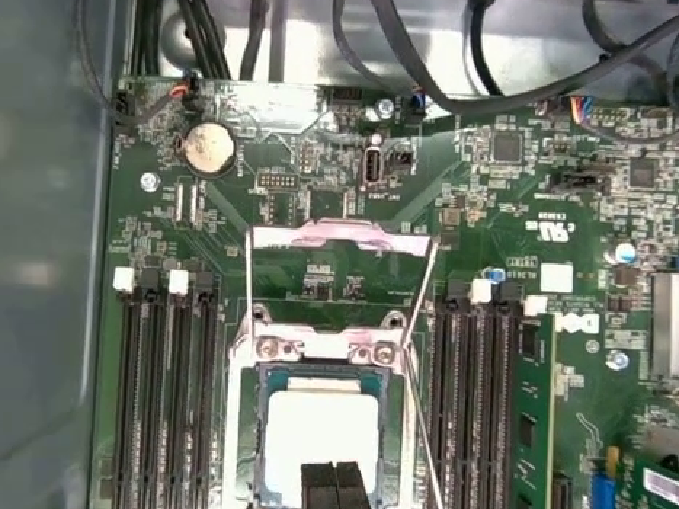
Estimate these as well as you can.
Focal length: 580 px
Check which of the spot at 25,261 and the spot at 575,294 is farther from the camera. the spot at 575,294
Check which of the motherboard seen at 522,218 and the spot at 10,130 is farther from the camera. the motherboard seen at 522,218
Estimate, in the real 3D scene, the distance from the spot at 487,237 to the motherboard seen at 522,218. 1.7 centimeters
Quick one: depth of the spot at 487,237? 24.2 centimeters
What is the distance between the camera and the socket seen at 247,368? 22.8 centimeters
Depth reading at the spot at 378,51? 25.5 centimeters
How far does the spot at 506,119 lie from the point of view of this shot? 24.5 centimeters
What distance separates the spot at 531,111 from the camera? 24.7 centimeters
